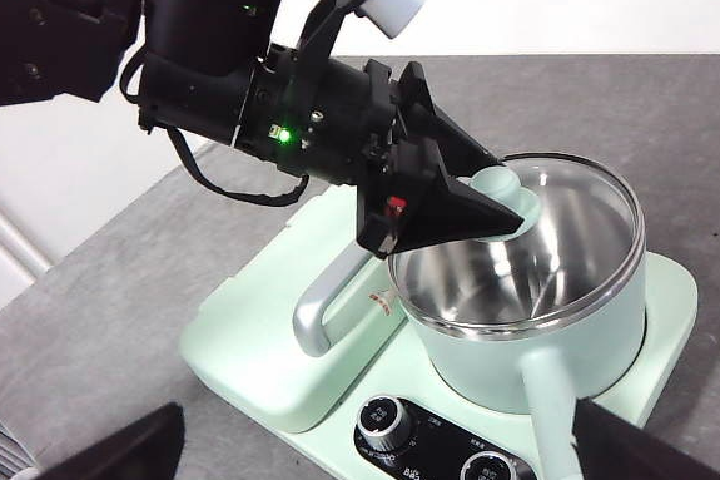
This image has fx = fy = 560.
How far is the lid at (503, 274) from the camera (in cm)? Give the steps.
Real span ≈ 14.6 cm
Edges: (440, 330), (615, 177)
Span in the image = √((615 − 440)² + (330 − 177)²) = 232 px
Distance = focal length × real span / span in the image = 560 × 14.6 / 232 = 35.2 cm
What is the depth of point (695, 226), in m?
0.49
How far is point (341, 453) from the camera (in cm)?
39.1
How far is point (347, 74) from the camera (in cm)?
27.6
